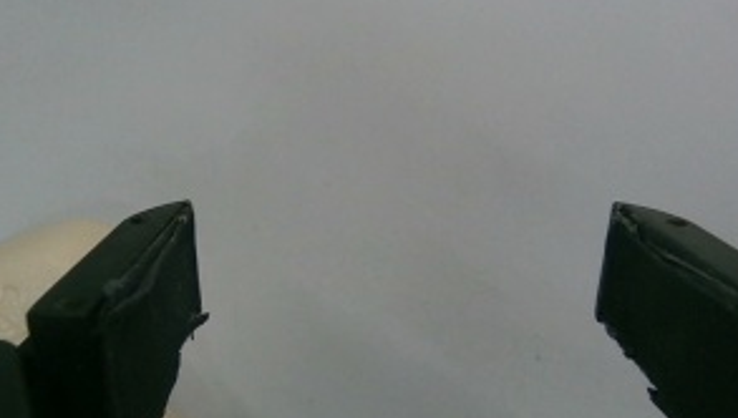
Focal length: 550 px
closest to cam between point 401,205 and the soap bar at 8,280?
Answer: the soap bar at 8,280
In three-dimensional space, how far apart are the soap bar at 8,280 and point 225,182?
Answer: about 7.3 centimetres
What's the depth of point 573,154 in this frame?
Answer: about 21.4 centimetres
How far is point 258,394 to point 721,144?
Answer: about 20.2 centimetres
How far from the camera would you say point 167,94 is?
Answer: about 20.3 centimetres
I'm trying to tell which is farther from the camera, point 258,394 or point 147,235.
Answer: point 258,394
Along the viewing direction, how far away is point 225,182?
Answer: about 19.4 centimetres
